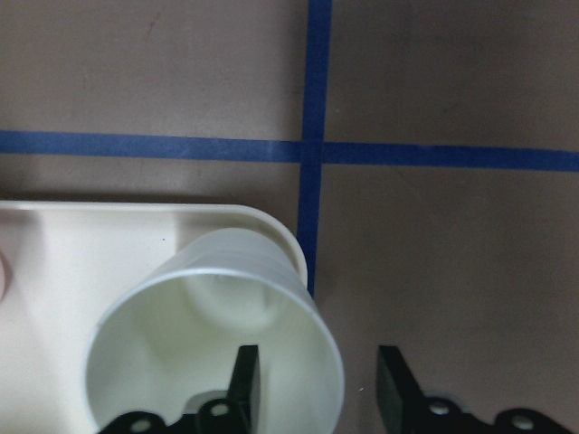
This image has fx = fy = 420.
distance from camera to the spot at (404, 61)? 18.5 centimeters.
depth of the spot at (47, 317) 20.2 centimeters.
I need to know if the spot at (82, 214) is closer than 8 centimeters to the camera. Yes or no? No.
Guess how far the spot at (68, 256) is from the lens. 19.5 centimeters.
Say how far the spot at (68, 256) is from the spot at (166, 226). 4.8 centimeters.
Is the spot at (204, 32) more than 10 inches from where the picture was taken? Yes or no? No.
